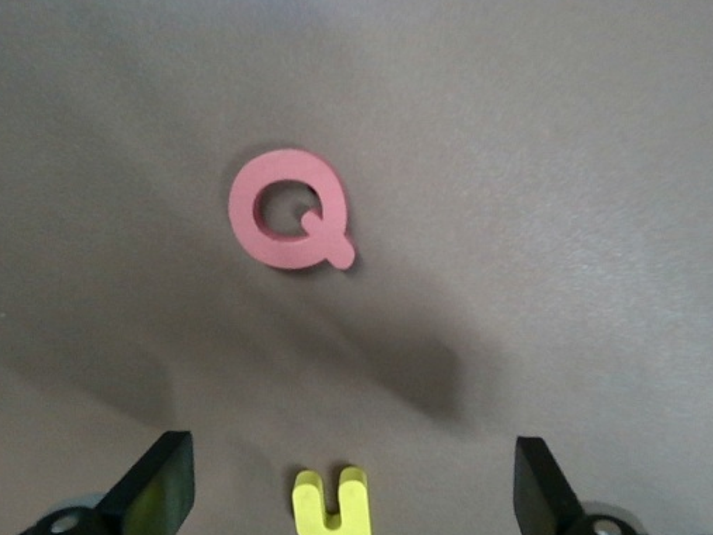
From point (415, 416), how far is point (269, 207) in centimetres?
7.9

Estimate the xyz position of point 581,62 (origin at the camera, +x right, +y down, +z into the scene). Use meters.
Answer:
(0.062, -0.057, 0.145)

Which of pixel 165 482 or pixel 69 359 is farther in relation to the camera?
pixel 69 359

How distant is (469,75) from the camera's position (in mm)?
147

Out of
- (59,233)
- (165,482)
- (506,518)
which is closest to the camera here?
(165,482)

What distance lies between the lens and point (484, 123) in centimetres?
15.0

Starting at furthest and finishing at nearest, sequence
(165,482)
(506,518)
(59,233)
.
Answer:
(506,518)
(59,233)
(165,482)

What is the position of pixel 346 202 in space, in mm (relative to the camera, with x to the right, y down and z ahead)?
(-3, -19, 155)

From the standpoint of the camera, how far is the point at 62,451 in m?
0.175

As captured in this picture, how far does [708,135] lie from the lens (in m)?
0.149

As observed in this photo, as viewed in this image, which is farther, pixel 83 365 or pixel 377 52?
pixel 83 365

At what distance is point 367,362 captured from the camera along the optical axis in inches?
6.60

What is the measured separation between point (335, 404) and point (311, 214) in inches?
2.41

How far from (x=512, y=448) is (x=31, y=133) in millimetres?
170

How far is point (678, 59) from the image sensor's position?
0.474 feet

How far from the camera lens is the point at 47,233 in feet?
0.521

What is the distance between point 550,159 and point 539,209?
1.4 cm

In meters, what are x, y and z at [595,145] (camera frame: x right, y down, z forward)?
(0.068, -0.035, 0.151)

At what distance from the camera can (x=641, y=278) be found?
0.525 ft

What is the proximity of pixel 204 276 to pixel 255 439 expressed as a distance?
55 mm

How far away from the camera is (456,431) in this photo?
0.173 metres

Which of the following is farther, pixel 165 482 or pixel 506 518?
pixel 506 518

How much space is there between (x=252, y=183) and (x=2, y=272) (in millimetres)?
79
